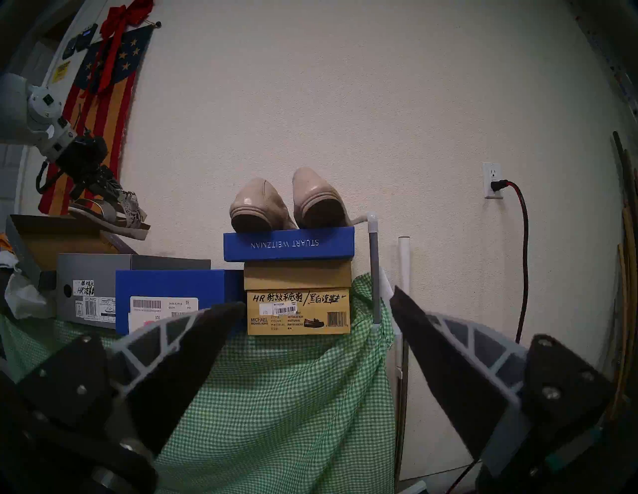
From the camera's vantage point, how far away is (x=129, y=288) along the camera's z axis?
11.49 inches

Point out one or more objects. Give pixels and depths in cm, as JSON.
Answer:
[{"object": "upturned blue lid", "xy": [290, 243], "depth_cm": 29.6}]

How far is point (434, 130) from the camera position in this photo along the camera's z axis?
677 mm

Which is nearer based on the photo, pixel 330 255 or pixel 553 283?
pixel 330 255

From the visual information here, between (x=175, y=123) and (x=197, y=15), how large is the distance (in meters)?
0.436

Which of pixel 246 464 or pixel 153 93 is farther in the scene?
pixel 153 93

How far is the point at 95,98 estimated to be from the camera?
2.146ft

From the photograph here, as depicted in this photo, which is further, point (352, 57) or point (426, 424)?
point (352, 57)

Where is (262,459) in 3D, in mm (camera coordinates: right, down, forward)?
(-82, 336, 322)

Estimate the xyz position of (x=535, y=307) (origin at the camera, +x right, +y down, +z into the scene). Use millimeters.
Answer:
(703, 210, 660)

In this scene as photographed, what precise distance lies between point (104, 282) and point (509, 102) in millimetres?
1165

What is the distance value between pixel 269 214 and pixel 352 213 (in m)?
0.411

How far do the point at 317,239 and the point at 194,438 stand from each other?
357mm

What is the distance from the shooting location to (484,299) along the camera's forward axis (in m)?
0.660

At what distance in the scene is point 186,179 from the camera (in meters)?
0.664

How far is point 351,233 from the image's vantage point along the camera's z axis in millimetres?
287

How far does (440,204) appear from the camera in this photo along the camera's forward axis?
669 mm

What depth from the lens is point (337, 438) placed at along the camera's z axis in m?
0.313
